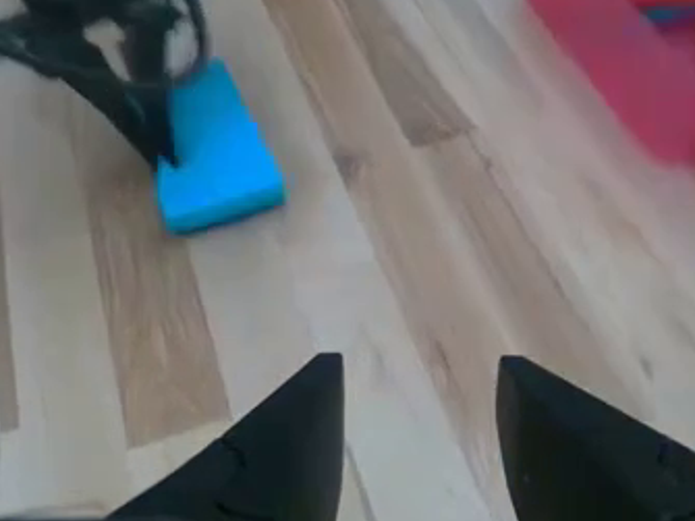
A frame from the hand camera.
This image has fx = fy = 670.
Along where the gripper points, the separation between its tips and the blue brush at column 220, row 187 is 23.4 centimeters.
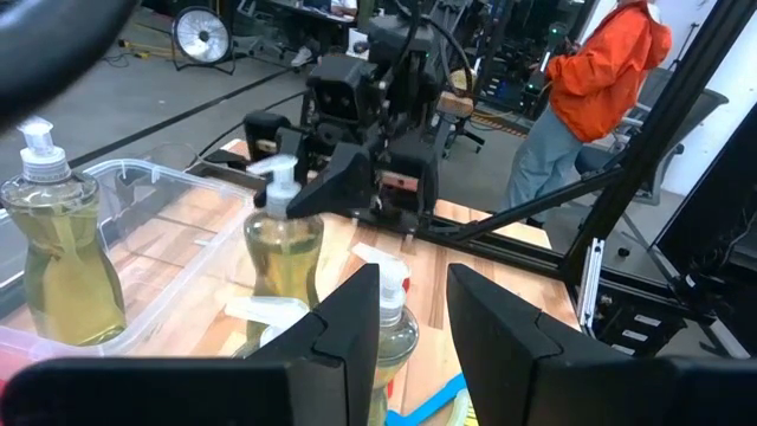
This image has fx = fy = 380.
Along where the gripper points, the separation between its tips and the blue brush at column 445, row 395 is 26.2 centimeters.
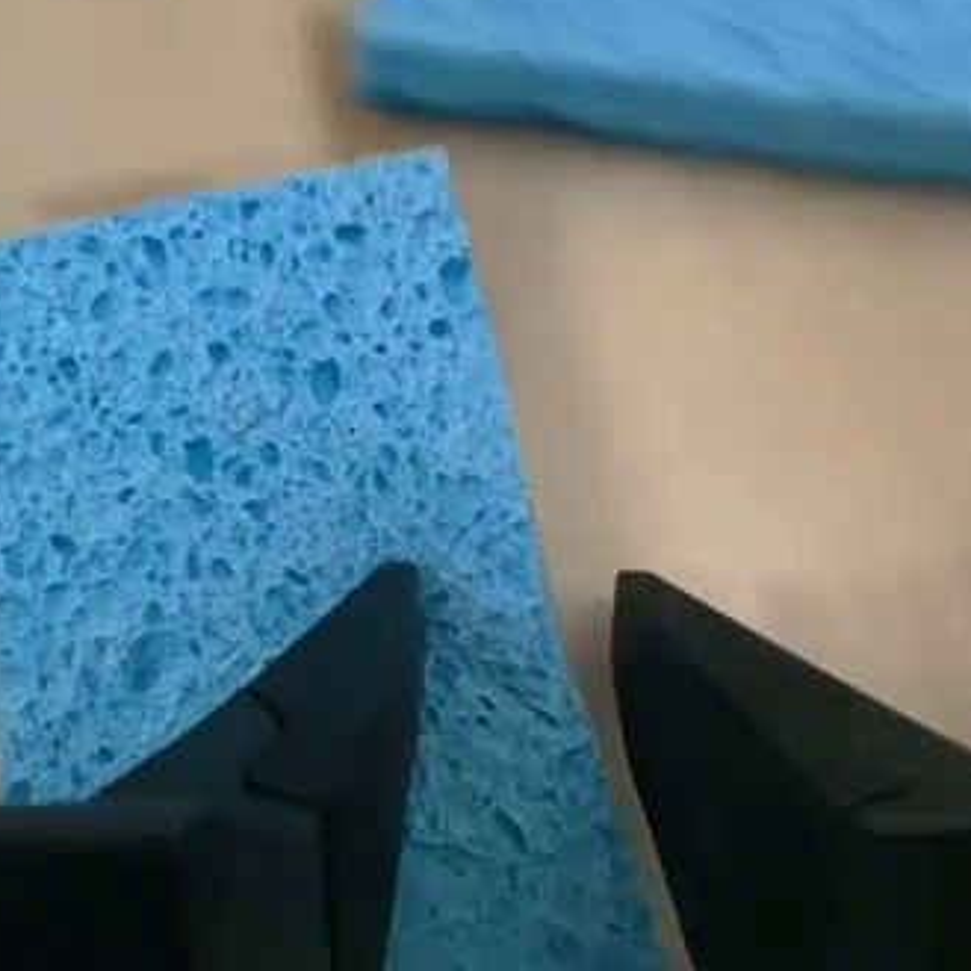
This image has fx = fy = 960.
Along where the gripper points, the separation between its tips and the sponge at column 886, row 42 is 5.8 centimeters.
